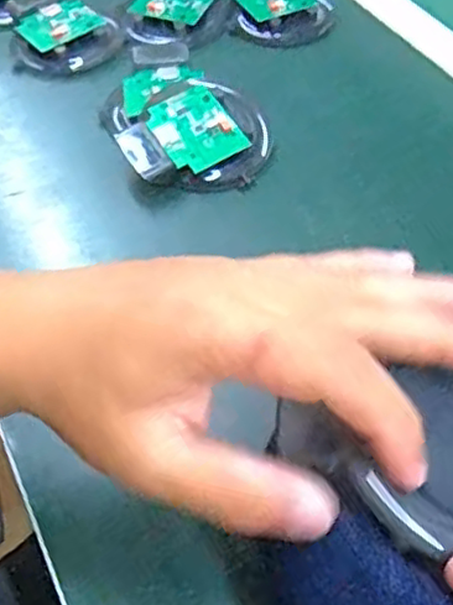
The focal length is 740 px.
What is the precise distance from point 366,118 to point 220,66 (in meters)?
0.125

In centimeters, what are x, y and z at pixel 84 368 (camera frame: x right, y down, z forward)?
(-4.8, 2.2, 25.1)

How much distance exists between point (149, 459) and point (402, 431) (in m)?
0.082

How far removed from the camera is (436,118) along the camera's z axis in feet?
1.753

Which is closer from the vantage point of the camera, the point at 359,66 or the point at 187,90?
the point at 187,90

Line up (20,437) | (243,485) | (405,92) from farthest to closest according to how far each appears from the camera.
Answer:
(405,92), (20,437), (243,485)

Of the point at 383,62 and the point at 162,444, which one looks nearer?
the point at 162,444

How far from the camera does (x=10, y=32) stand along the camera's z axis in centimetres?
60.0

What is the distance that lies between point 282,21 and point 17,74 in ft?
0.724

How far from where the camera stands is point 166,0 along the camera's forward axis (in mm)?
602

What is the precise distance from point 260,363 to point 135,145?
0.946ft

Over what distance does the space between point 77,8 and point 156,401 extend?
45.5cm

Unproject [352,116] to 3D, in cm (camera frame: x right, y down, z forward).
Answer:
(9.3, -13.7, 53.3)

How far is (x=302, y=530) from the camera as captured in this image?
24.5 centimetres

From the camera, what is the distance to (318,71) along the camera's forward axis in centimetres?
56.6

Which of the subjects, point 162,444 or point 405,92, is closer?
point 162,444

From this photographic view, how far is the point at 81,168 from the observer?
507 millimetres

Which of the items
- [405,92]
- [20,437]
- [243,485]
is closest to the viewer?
[243,485]

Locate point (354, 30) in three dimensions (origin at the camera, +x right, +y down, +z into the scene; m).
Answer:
(0.105, -0.224, 0.590)

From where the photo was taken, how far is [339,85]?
552 mm

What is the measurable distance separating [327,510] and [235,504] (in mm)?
30

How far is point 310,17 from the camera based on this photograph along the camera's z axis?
0.600 m

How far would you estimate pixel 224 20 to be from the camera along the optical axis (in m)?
0.607
